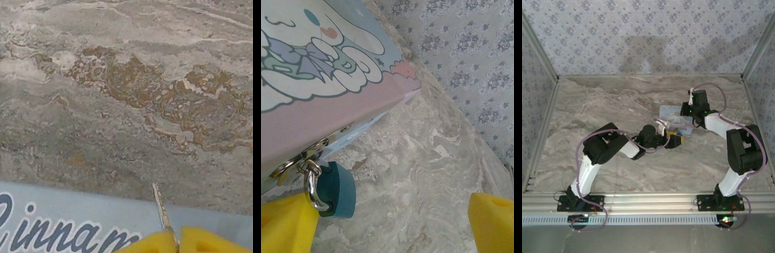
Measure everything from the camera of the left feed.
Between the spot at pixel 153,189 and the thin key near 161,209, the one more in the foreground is the thin key near 161,209.
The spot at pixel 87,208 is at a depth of 12.2 cm.
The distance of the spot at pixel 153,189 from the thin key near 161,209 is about 8.4 cm.
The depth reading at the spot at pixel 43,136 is 23.0 cm.
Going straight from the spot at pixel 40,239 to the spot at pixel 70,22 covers 16.3 cm.
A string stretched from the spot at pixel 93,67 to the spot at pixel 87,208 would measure 12.6 cm.
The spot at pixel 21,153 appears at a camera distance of 23.2 cm.
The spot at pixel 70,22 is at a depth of 25.0 cm.
